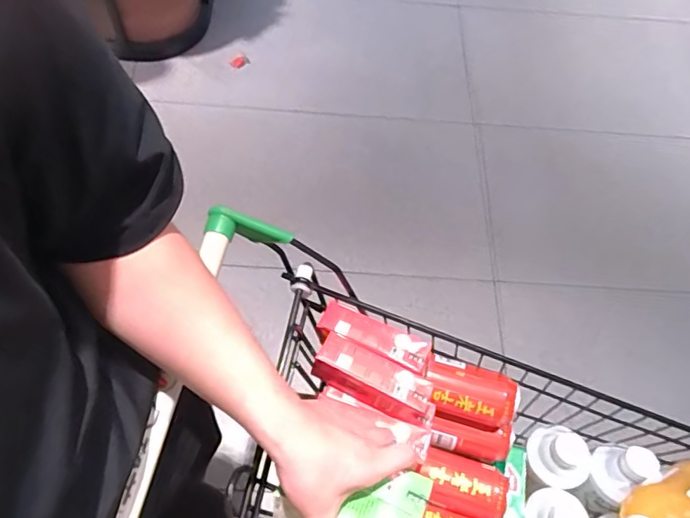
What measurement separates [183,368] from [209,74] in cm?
170.7

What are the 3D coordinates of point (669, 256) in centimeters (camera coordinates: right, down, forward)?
(114.1, -0.9, 194.1)

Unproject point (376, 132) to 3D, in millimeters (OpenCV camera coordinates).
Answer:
(110, -445, 1863)

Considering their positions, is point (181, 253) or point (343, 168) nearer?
point (181, 253)

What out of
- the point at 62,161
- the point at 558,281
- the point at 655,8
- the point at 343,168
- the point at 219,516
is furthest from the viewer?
the point at 655,8

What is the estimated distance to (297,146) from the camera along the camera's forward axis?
6.010 feet

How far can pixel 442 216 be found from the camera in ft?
6.172

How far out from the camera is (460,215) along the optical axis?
1.886 meters

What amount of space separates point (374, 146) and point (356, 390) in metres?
1.371

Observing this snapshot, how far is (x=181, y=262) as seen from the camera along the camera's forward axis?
392 millimetres

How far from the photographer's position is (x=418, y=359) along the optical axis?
1.964ft

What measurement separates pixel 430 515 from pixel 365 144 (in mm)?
1417

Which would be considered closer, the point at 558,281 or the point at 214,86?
the point at 558,281

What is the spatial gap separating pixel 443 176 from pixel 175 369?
5.269ft

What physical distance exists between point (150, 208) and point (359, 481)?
280mm

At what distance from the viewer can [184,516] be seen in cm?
122.8

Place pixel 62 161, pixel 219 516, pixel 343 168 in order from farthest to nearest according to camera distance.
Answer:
pixel 343 168 > pixel 219 516 > pixel 62 161

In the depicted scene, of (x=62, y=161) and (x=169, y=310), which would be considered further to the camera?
(x=169, y=310)

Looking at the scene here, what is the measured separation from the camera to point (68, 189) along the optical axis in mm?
297

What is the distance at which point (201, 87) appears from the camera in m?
1.873

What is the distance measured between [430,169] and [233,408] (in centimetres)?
159.5

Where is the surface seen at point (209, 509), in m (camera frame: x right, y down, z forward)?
(-0.323, 0.600, 1.239)

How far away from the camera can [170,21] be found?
173.4cm
